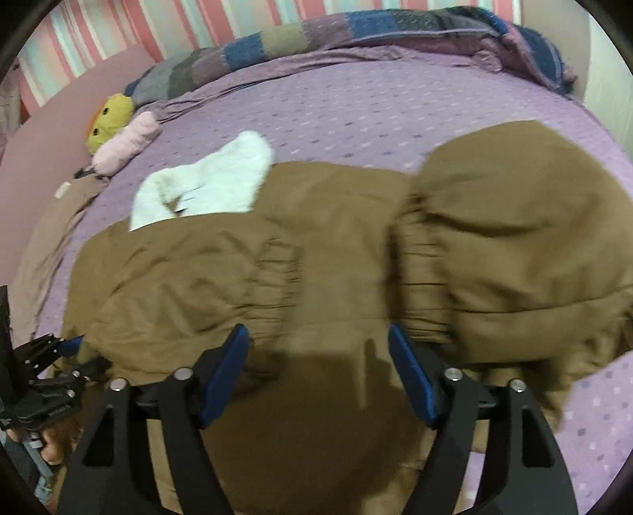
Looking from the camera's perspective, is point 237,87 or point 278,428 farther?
point 237,87

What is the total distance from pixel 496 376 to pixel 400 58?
0.955 m

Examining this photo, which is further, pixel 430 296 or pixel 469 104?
pixel 469 104

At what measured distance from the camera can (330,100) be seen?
468 mm

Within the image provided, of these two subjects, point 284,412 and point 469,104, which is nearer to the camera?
point 284,412

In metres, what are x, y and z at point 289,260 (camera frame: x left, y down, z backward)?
(0.022, 0.000, -0.188)

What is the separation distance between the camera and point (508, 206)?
0.338 feet

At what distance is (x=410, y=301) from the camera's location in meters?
0.132

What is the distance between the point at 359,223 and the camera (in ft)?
0.644

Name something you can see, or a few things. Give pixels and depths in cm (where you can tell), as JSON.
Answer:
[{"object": "jacket", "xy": [336, 237], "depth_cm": 19.2}, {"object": "beige cloth", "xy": [52, 237]}]

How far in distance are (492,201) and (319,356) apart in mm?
146

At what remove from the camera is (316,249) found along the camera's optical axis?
0.189m

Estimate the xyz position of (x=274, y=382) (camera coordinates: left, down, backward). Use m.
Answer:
(0.029, 0.085, -0.152)

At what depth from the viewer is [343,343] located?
15.3 centimetres

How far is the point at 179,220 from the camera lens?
0.724 ft

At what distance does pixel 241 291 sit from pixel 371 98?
49.7 cm

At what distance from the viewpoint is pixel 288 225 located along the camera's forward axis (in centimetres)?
20.8

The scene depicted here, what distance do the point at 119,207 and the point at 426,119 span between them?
70.9cm
